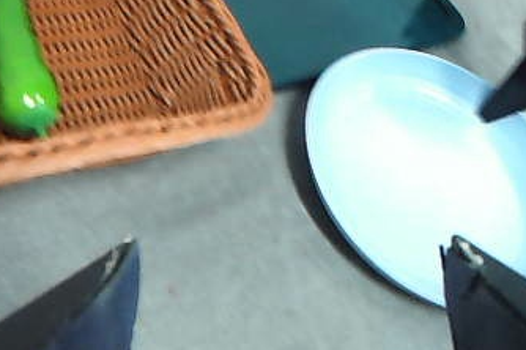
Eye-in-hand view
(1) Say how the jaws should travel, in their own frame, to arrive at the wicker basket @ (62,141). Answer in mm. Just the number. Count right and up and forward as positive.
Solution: (-99, -44, 167)
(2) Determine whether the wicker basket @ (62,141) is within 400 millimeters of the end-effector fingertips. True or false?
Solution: true
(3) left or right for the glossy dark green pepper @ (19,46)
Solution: left
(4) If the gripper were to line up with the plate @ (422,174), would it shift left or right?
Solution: right
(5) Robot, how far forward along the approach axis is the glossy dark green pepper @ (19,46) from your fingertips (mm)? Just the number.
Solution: 229
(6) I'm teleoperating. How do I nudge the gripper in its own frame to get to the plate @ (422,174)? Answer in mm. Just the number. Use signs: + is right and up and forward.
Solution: (90, -138, 336)
